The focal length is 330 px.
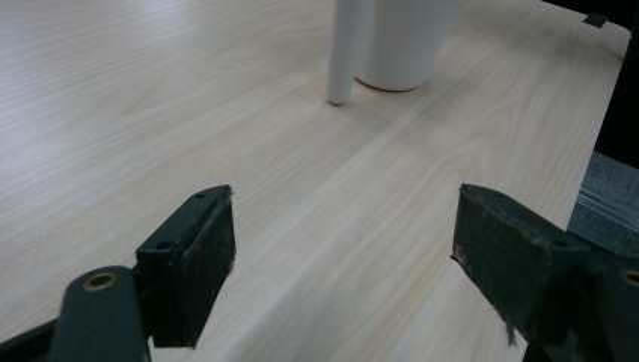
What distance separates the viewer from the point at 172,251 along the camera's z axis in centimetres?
6.4

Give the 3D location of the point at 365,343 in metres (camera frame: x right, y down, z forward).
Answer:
(0.018, 0.065, 0.131)

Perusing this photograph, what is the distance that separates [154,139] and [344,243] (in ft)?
0.416

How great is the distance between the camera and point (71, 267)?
0.137 meters

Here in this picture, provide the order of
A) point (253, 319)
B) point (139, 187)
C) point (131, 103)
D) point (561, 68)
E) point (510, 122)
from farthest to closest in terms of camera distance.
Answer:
point (561, 68) > point (510, 122) > point (131, 103) > point (139, 187) > point (253, 319)

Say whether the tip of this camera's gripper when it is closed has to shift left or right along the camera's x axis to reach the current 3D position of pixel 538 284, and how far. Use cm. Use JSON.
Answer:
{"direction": "right", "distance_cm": 3.6}

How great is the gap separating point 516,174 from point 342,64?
0.132 meters

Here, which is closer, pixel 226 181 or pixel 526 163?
pixel 226 181

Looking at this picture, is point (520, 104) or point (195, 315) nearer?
point (195, 315)

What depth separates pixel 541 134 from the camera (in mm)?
240

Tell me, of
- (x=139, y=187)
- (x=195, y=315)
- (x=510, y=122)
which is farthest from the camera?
(x=510, y=122)

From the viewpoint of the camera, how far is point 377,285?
14.8 cm

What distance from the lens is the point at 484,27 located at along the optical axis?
1.192 feet

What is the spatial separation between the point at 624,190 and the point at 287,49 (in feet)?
4.235

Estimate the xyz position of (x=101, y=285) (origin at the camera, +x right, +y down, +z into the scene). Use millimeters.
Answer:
(-42, 20, 62)

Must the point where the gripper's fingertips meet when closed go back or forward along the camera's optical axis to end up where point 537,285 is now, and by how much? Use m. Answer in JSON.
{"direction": "back", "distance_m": 0.045}

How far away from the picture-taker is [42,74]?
0.722ft

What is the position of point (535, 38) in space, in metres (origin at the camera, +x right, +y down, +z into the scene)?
(0.240, -0.159, 0.360)

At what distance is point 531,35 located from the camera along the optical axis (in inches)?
14.39

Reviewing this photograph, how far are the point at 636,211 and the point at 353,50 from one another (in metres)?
1.259

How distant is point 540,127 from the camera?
24.7 centimetres

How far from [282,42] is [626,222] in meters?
1.193

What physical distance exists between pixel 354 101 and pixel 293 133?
0.197 feet

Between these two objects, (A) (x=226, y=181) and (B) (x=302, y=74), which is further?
(B) (x=302, y=74)

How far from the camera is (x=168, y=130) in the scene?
0.199 meters

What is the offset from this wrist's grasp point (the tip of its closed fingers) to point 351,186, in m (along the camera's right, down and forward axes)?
(0.009, -0.005, 0.072)

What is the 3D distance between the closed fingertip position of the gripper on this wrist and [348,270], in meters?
0.051
